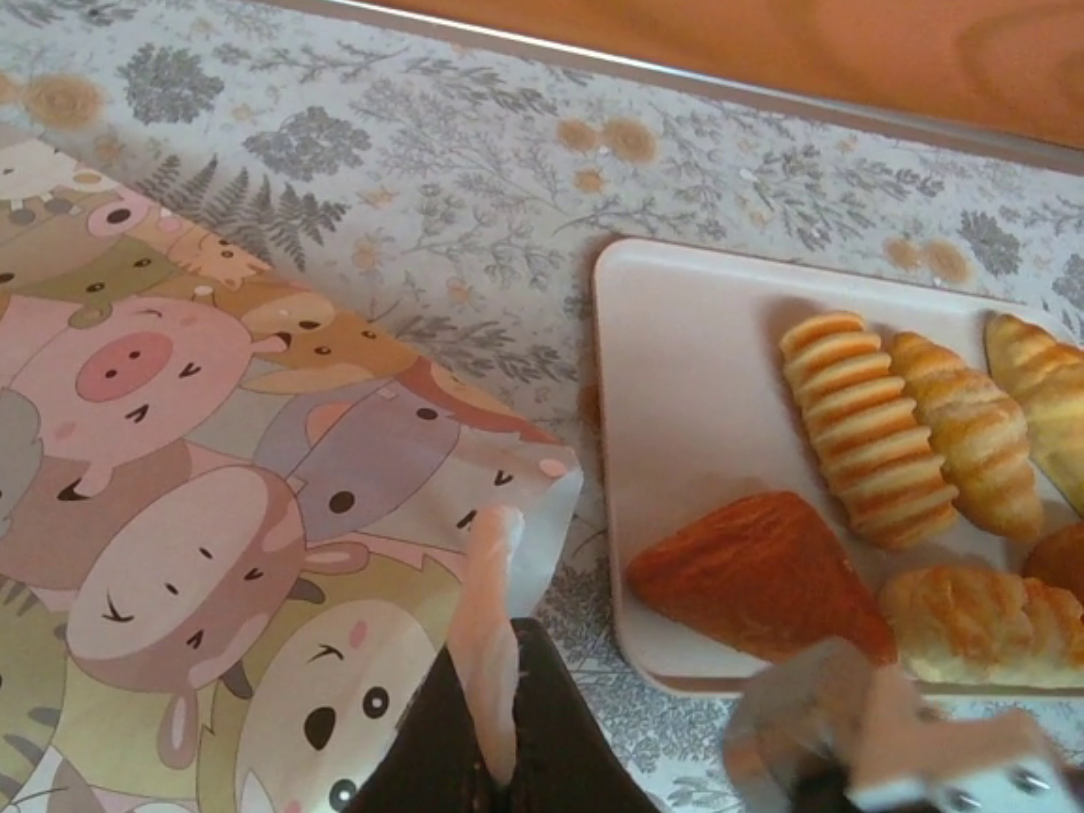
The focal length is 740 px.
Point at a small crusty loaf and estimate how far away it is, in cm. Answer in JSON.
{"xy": [881, 467], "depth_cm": 40.8}
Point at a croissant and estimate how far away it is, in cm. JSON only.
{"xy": [977, 424], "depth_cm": 42.9}
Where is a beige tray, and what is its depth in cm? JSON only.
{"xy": [701, 433], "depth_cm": 42.9}
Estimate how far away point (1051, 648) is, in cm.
37.4
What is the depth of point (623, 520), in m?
0.394
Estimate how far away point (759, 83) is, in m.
0.592
